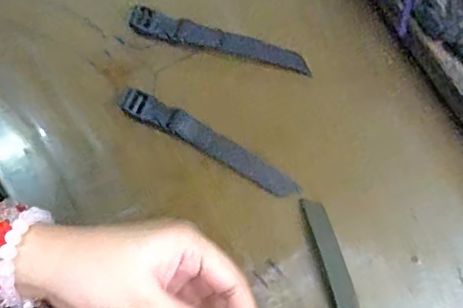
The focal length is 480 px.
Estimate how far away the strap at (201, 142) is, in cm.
37.0
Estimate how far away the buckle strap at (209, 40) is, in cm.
39.0
